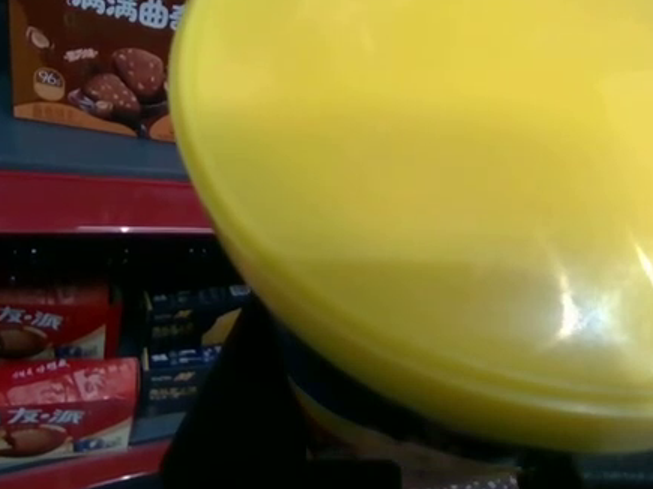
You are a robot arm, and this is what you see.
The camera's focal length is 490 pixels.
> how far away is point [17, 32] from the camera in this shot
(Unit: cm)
32.7cm
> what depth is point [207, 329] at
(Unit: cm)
76.3cm
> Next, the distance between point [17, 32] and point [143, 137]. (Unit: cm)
10.1cm
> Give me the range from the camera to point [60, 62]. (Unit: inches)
13.5in
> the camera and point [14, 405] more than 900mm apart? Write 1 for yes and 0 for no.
0
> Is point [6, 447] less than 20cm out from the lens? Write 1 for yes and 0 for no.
0
